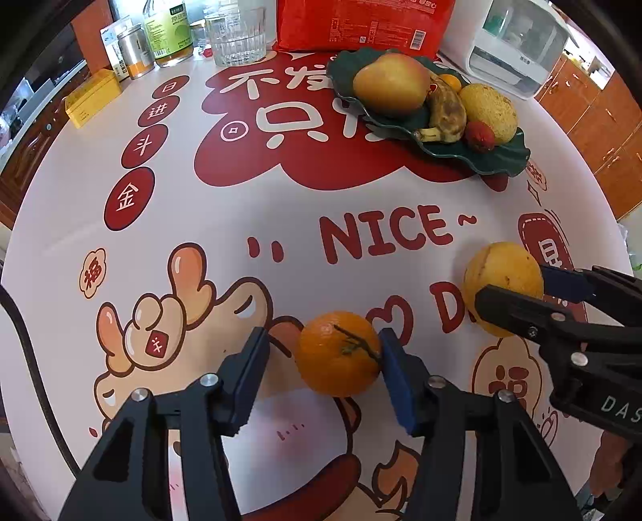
Would you say the point at 261,367 or the point at 454,195 is farther from the camera?
a: the point at 261,367 b: the point at 454,195
b
Depth reading at the glossy printed table at 280,209?
a: 8.4 centimetres b: 4.6 centimetres c: 28.0 centimetres d: 15.3 centimetres
d
ok so the point at 384,320 and the point at 287,424, which one is further away from the camera in this shot
a: the point at 384,320 b: the point at 287,424
a
